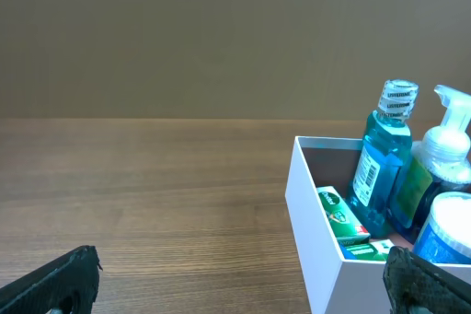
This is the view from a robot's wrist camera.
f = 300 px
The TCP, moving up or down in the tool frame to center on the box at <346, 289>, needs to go 112 mm down.
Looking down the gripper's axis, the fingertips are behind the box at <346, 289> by 81 mm.
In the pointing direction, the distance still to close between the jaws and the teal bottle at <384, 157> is 202 mm.
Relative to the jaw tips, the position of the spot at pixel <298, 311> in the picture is lower.
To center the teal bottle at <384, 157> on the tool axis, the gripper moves 145 mm right and 64 mm down.
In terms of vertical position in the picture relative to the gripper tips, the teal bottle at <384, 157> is further up.
